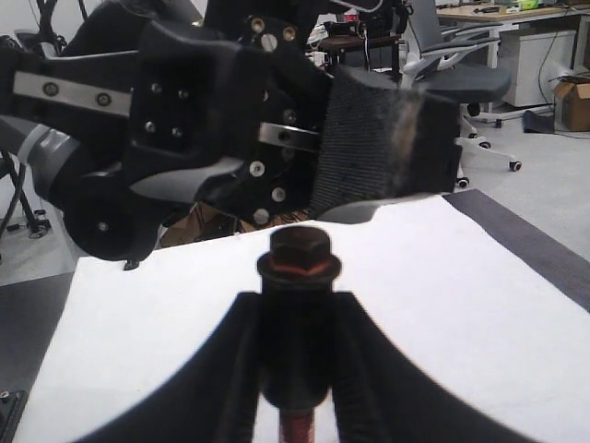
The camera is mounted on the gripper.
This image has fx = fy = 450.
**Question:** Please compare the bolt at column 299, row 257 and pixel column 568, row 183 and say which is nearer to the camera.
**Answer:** bolt at column 299, row 257

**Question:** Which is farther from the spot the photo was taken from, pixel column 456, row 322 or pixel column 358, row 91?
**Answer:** pixel column 456, row 322

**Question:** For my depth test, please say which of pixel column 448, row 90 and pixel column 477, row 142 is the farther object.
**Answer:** pixel column 477, row 142

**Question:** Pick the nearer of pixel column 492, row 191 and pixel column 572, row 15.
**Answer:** pixel column 492, row 191

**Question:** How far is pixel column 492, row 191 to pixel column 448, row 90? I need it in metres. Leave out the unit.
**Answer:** 0.57

